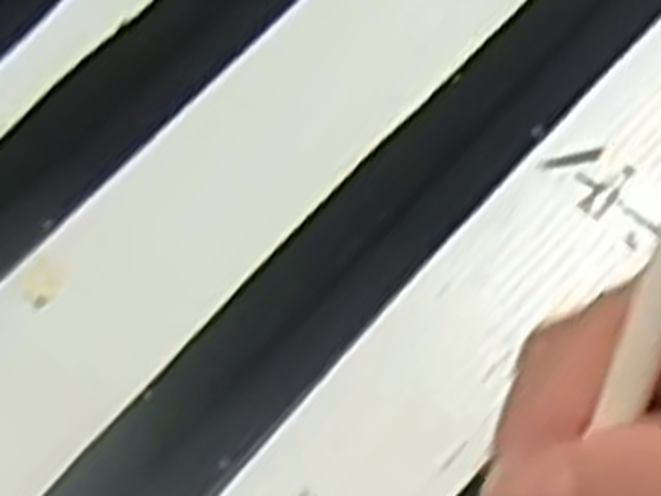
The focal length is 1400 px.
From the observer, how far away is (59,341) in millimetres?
353

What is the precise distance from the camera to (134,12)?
392mm

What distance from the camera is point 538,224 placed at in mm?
352

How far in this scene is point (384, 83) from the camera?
37.5cm

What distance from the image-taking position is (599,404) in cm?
26.0

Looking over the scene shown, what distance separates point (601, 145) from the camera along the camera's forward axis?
0.36 metres

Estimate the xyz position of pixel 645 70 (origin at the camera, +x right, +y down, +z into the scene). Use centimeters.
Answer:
(8.3, -4.7, 36.2)

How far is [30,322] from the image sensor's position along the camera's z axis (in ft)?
1.17

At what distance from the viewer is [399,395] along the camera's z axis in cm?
33.9

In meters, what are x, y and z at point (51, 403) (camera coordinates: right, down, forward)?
(-0.068, 0.038, 0.348)

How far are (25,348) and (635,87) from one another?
0.17 meters

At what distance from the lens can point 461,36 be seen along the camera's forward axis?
0.38 m

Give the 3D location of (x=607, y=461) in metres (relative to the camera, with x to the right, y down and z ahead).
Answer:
(0.051, 0.039, 0.254)
